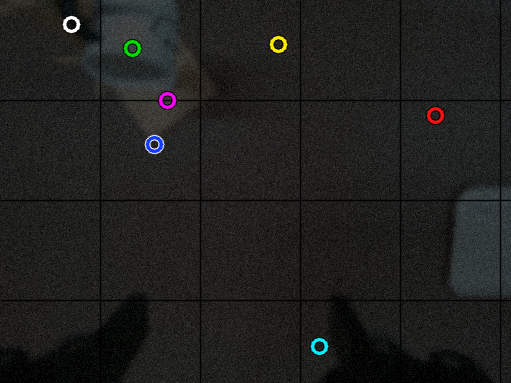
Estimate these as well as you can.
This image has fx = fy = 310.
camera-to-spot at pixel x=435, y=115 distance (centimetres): 58
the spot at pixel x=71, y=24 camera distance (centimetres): 27
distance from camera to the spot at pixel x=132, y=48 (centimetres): 29
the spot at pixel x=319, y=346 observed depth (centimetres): 65
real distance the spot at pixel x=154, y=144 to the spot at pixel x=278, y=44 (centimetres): 30
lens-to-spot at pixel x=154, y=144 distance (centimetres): 60
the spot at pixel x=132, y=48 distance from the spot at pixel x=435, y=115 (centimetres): 54
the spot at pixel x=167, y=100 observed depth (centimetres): 58
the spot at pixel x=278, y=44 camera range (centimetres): 57
